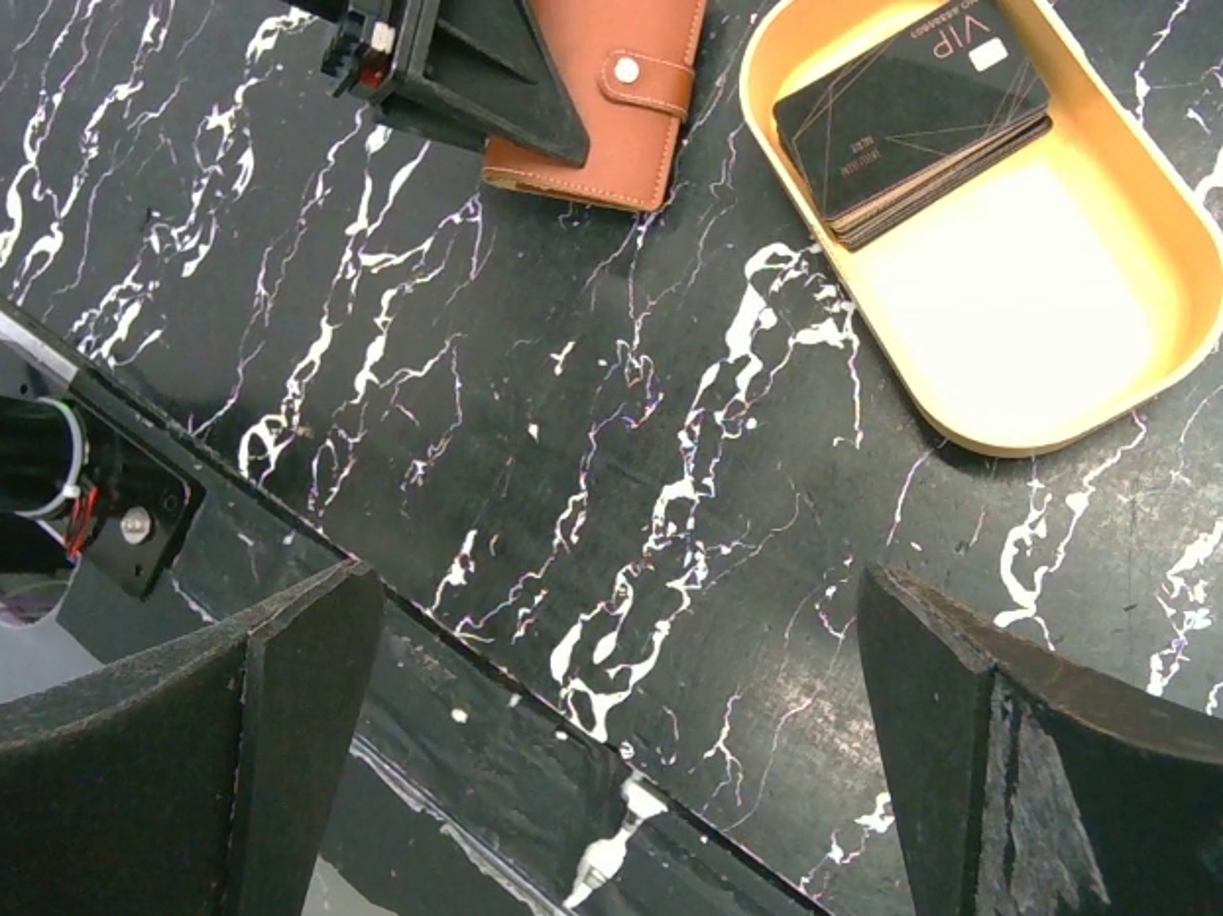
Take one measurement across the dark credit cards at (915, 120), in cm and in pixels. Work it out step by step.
Real size ~ 6.1 cm
Opposite edges: (872, 47), (955, 188)
Size in the image = sqrt((955 - 872)**2 + (188 - 47)**2) = 164 px
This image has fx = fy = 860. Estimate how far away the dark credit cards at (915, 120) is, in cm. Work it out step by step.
Depth = focal length * real size / size in the image = 860 * 6.1 / 164 = 32.0 cm
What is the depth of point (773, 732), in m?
0.329
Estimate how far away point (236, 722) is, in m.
0.097
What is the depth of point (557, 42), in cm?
35.8
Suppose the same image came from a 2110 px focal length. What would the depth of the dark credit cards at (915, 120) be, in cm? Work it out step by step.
Depth = focal length * real size / size in the image = 2110 * 6.1 / 164 = 78.5 cm
